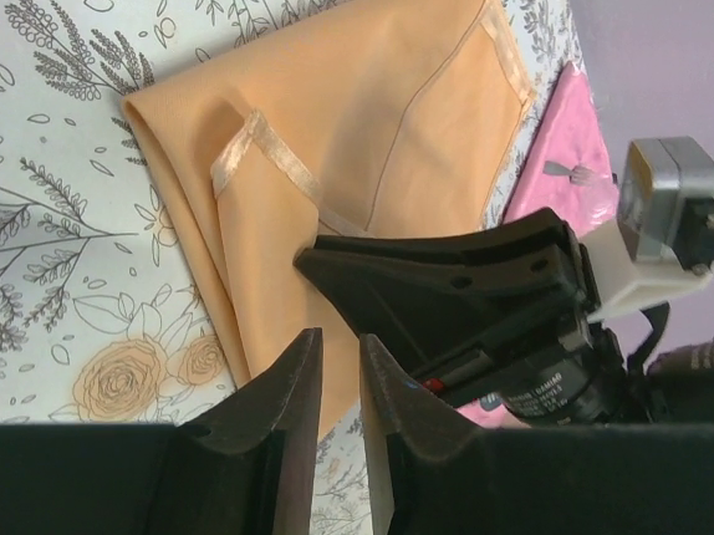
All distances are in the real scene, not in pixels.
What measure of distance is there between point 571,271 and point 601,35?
0.402m

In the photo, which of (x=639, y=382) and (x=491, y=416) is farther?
(x=491, y=416)

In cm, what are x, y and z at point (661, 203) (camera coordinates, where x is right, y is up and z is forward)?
(11.4, 2.4, 18.5)

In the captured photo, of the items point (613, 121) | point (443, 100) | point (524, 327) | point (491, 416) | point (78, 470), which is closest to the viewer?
point (78, 470)

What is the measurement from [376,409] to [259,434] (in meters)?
0.024

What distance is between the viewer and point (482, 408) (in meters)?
0.587

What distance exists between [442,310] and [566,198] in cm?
45.8

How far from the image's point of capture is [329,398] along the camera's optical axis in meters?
0.313

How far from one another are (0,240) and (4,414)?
0.207 feet

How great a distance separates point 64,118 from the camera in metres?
0.151

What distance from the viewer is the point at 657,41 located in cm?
47.9

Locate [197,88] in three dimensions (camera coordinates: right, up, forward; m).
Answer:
(-0.057, 0.064, 0.174)

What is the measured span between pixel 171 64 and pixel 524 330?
0.174 meters

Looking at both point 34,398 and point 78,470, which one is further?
point 34,398

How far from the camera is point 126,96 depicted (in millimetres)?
160

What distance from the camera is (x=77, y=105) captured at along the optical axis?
153 millimetres

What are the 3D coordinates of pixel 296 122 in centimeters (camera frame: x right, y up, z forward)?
(-2.7, 6.5, 22.0)

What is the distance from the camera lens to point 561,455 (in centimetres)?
3.2

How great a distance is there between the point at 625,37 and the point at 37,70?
0.526 metres

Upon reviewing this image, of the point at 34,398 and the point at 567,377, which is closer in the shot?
the point at 34,398

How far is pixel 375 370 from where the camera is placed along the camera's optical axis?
10.8 cm

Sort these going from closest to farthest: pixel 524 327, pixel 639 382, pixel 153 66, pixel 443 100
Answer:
1. pixel 153 66
2. pixel 524 327
3. pixel 639 382
4. pixel 443 100

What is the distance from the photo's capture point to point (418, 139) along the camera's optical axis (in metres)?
0.311
